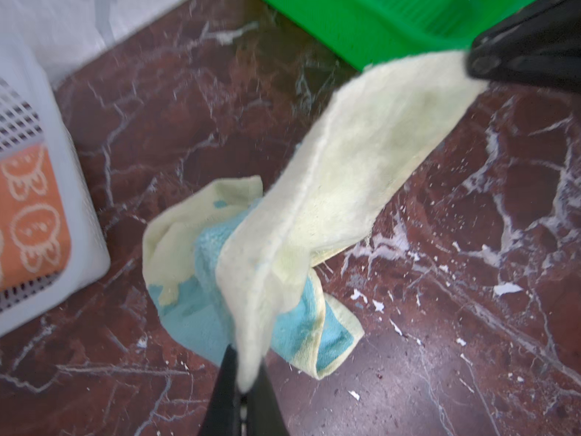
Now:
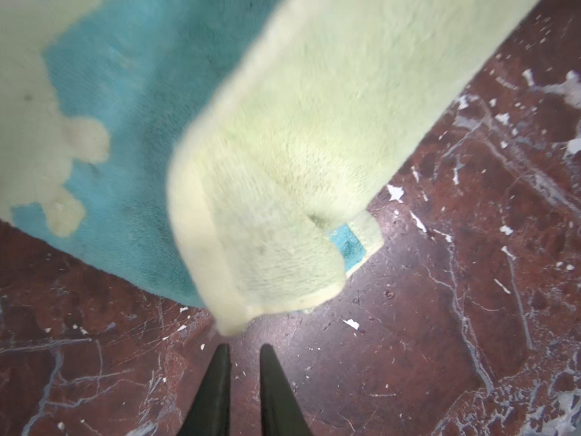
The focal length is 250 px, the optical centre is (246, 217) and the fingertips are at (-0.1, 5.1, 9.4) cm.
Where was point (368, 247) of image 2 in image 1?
[354, 335]
